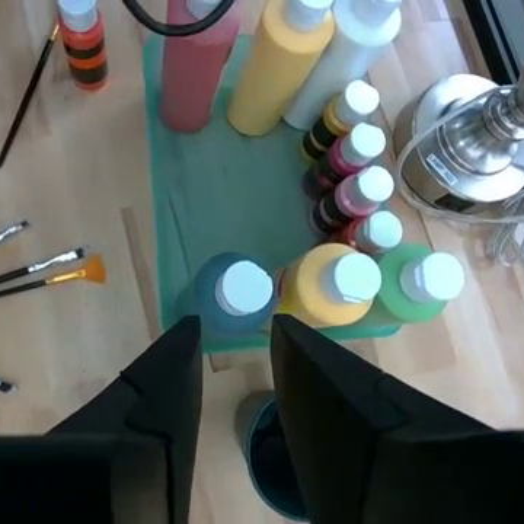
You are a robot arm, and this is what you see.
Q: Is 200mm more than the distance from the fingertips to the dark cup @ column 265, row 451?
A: No
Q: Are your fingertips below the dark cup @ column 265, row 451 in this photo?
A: No
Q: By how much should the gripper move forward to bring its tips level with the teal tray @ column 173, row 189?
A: 321mm
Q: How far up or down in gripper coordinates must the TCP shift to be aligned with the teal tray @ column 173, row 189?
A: Down 36mm
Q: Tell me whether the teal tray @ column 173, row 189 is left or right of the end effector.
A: Left
